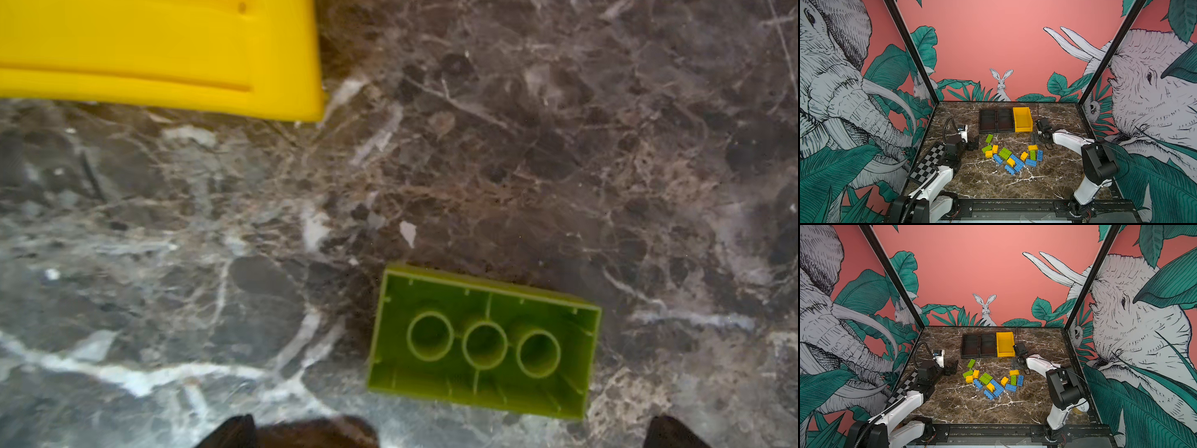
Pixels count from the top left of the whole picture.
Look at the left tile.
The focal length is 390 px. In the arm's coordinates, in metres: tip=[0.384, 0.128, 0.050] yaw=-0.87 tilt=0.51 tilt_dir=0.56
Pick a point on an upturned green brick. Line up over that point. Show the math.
Upturned green brick: pixel (484, 341)
Going straight down, the gripper lands at: (439, 406)
Offset right in the image ≈ 0.014 m
Offset up in the image ≈ 0.016 m
Image right, in the arm's axes = (cos(yaw), sin(yaw)) = (cos(-0.87), sin(-0.87)) = (0.645, -0.764)
Image up, in the arm's axes = (-sin(yaw), cos(yaw)) = (0.764, 0.645)
Move = offset right × image right + offset up × image up = 0.014 × (0.645, -0.764) + 0.016 × (0.764, 0.645) = (0.021, 0.000) m
Target = tip + move = (0.384, 0.128) + (0.021, 0.000) = (0.405, 0.128) m
Distance to move = √(0.021² + 0.000²) = 0.021 m
Already lined up (within 0.02 m)? 0.021 ≥ 0.02, so no
